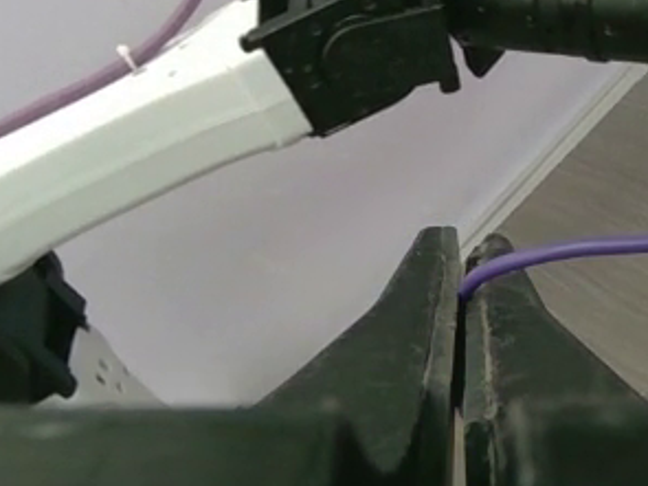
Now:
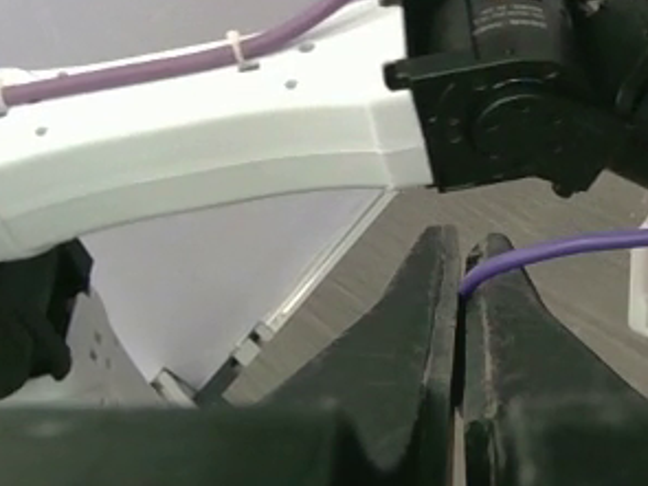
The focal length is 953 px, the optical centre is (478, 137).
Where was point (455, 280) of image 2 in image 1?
on the gripper
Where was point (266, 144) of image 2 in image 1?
moved
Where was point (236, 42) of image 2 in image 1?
moved
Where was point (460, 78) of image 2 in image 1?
moved
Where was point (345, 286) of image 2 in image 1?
hidden
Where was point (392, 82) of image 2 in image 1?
moved
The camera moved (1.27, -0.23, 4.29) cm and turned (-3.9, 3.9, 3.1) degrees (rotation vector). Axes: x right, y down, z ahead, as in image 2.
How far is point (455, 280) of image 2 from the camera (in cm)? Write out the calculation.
In image 1: it moves with the camera, so can't triangulate
Estimated depth ≈ 11.9 cm
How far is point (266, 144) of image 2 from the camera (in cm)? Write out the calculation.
In image 1: it moved, so can't triangulate
Estimated depth ≈ 33.9 cm
